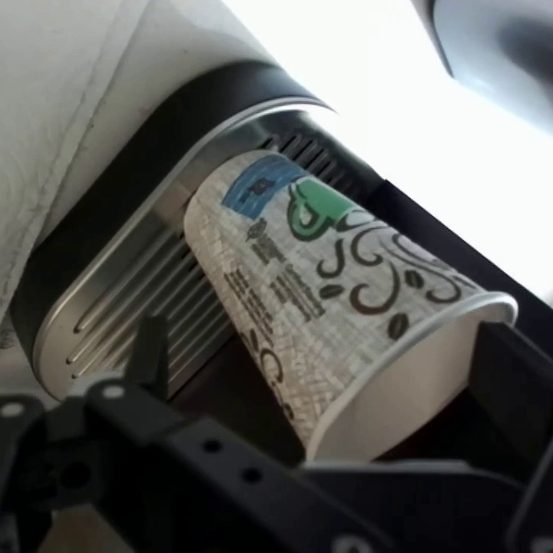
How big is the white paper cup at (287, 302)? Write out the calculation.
Real size: about 12.2 cm
Edge pixels: (186, 240), (448, 402)
Size in the image = sqrt((448 - 186)^2 + (402 - 240)^2) = 308 px
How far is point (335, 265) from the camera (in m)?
0.187
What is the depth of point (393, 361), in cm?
16.1
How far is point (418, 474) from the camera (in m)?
0.095
